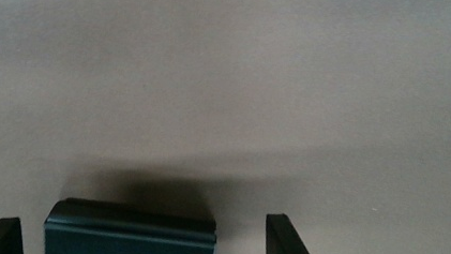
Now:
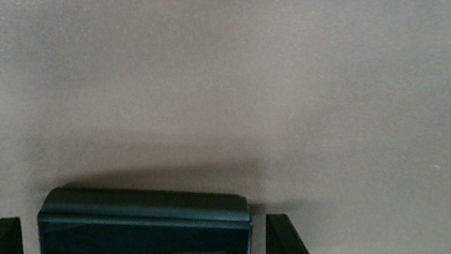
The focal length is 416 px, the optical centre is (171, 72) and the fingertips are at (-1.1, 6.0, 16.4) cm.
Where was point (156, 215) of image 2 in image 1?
[141, 231]
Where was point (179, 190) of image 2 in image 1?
[163, 211]
